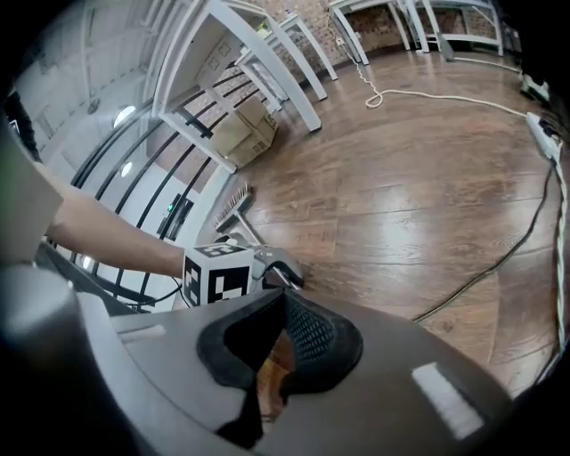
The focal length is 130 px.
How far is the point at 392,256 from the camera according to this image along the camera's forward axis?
194 mm

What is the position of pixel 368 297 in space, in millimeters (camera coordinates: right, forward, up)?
(137, 189, -118)

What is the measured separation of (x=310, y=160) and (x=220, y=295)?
475 mm

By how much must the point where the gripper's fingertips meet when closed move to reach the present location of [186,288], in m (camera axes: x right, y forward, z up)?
(-0.121, 0.036, -0.027)

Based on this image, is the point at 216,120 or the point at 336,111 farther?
the point at 216,120

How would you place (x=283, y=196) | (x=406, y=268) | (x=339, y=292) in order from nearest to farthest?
(x=406, y=268), (x=339, y=292), (x=283, y=196)

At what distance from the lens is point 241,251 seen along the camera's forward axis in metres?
0.158

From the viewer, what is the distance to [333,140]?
1.405 feet

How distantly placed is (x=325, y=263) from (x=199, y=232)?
907 millimetres

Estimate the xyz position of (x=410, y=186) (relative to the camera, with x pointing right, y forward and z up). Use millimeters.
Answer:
(255, 214, 81)

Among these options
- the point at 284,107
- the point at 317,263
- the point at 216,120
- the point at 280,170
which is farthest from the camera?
the point at 284,107

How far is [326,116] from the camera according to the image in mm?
552

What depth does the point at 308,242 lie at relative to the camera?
31.5cm

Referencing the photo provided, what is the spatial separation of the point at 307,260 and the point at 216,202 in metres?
0.856

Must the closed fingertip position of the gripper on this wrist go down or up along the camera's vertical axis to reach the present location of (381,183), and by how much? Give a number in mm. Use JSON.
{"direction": "up", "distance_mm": 147}

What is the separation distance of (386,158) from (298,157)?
32.9 centimetres

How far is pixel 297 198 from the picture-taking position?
1.336 feet

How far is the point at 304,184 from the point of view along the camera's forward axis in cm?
41.5

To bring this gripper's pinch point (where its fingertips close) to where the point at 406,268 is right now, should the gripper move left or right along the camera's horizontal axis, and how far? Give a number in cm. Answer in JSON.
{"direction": "right", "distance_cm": 20.3}

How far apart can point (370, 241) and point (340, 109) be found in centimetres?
67.0

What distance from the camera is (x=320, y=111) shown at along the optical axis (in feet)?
2.038

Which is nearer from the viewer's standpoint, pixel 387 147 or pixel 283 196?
pixel 387 147

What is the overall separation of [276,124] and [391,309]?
1.222 meters

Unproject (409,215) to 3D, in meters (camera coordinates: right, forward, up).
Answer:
(0.229, 0.200, 0.020)

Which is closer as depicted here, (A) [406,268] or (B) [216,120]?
(A) [406,268]

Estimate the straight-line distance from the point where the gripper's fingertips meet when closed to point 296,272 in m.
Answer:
0.162

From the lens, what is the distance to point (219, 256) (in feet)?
0.440
